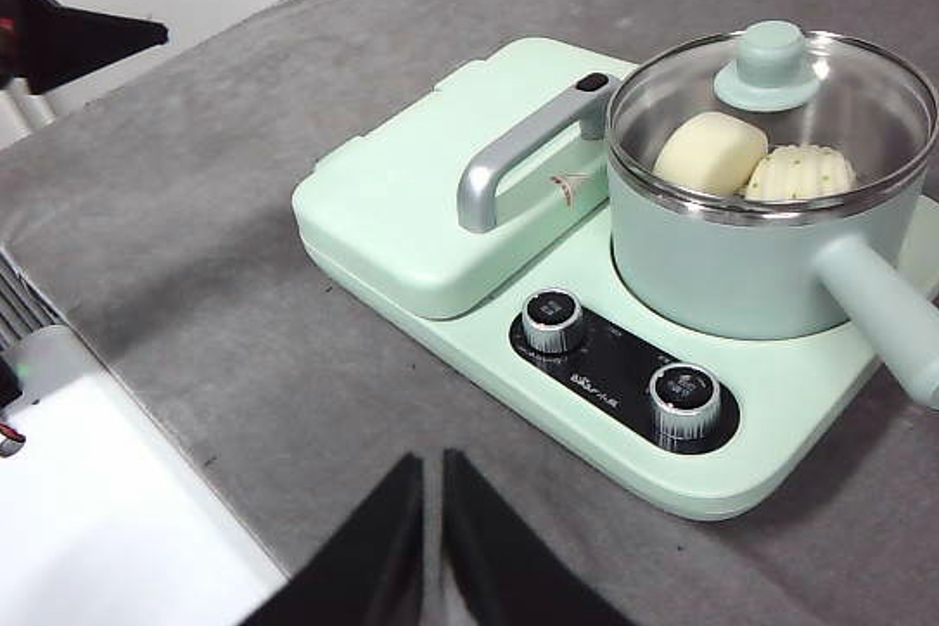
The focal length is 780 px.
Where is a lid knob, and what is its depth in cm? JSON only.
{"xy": [770, 76], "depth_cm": 36.9}
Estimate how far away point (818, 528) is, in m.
0.39
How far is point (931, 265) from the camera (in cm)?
42.5
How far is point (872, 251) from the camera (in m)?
0.36
